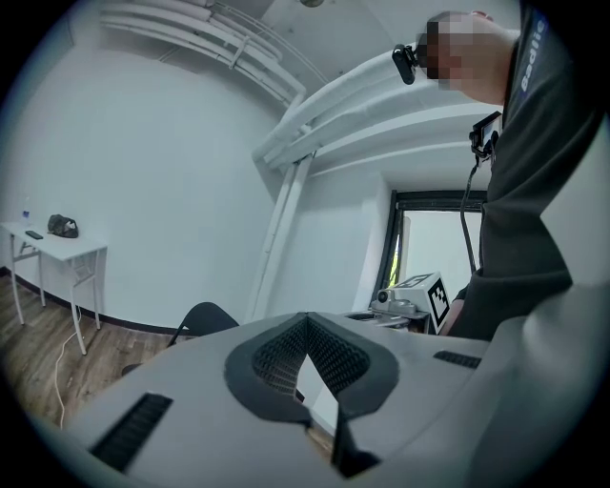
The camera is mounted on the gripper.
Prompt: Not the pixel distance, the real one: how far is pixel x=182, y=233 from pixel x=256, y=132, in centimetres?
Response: Looks like 140.4 centimetres.

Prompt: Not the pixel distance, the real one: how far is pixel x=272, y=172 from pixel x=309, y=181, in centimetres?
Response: Looks like 53.9 centimetres.

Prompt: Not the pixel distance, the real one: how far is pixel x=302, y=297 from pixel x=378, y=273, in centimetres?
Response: Looks like 61.3 centimetres.

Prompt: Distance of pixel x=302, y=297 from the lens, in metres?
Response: Depth: 1.095 metres.

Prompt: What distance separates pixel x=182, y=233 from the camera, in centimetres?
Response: Somewhere near 109.7 centimetres.

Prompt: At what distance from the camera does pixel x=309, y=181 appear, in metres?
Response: I'd estimate 1.422 metres.

